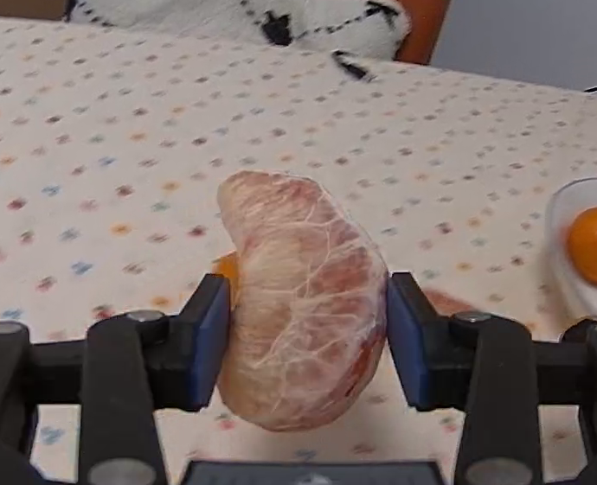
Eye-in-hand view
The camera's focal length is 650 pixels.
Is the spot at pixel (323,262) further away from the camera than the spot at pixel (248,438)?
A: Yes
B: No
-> B
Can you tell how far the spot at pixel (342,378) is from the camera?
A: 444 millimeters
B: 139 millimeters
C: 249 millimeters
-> B
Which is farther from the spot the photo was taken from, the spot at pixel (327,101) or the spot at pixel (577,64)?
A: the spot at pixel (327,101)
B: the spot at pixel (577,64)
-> B
